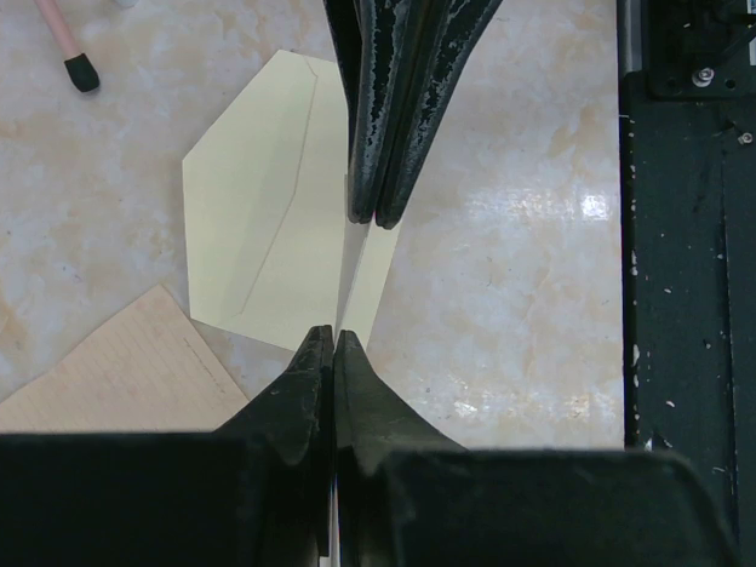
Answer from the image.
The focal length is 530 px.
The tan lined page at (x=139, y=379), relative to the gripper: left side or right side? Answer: left
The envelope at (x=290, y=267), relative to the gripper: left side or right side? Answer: left
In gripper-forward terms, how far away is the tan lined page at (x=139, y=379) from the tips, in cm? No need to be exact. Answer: 10
